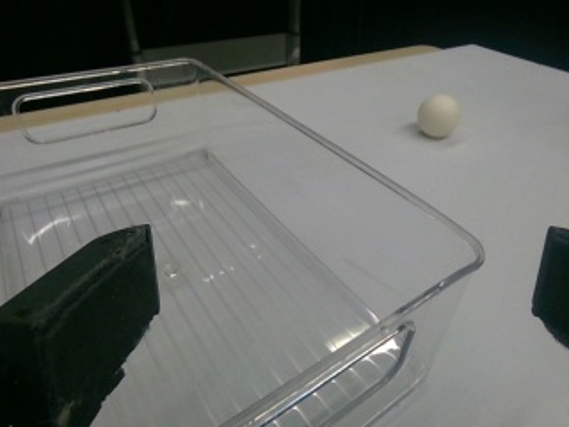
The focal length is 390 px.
pixel column 208, row 362 depth from viewpoint: 188 mm
pixel column 281, row 132 depth estimate: 227 mm
viewer distance to pixel column 456, row 56: 631 mm
depth of pixel column 548, row 273: 73 mm
3D distance between pixel column 208, row 362 and pixel column 312, row 235: 101 mm
